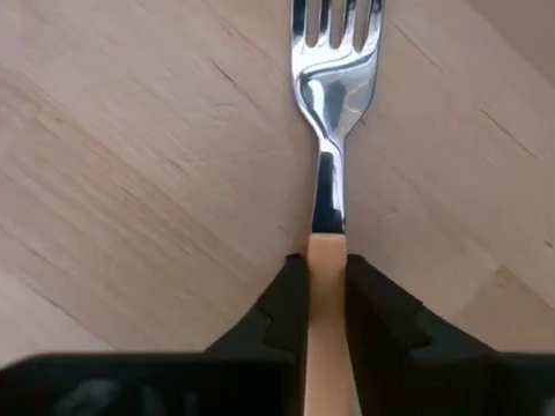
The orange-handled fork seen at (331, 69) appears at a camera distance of 8.7 cm.
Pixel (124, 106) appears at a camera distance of 9.2 cm.
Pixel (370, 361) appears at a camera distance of 7.7 cm.
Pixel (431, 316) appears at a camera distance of 6.7 cm.
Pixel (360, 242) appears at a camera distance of 9.4 cm.
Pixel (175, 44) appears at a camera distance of 9.1 cm.
